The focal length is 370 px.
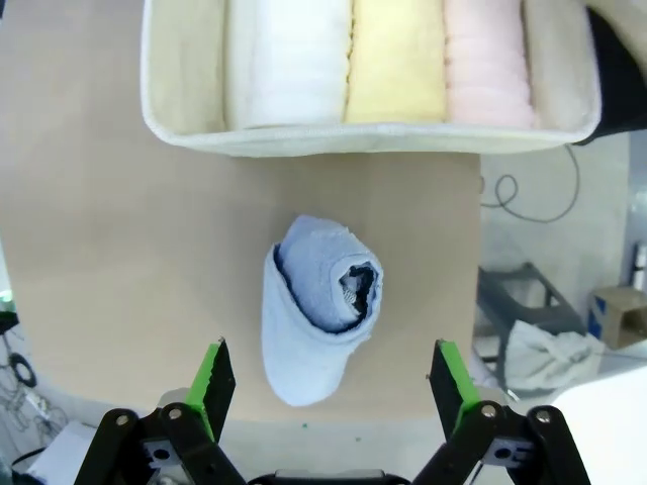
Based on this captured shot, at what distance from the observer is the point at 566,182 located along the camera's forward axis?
1164mm

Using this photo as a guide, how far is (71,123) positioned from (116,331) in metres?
0.249

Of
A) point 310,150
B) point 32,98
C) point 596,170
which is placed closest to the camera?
point 310,150

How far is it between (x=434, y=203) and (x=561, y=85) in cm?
16.4

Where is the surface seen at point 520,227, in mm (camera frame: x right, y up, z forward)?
(711, 85, 1214)

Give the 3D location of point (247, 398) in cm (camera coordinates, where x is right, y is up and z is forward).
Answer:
(-9.0, -16.9, 39.4)

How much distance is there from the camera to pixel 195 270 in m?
0.359

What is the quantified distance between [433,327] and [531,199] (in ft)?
3.528

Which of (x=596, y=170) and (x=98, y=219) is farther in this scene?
(x=596, y=170)

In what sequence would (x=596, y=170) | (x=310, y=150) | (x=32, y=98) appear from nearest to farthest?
(x=310, y=150) < (x=32, y=98) < (x=596, y=170)

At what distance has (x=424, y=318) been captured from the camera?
36.1cm

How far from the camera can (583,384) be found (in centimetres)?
39.1

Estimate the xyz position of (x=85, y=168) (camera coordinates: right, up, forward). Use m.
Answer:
(-0.264, 0.091, 0.338)

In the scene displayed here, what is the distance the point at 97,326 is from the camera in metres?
0.384

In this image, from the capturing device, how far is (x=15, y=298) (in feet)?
1.265

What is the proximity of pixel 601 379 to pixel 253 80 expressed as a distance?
1.832 ft

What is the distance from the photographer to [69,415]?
1554 mm

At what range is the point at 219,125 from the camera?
1.010 ft

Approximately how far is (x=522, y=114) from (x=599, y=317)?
1.436 meters

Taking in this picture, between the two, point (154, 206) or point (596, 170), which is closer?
point (154, 206)

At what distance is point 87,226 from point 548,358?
1018 mm

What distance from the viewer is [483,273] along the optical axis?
122.5cm
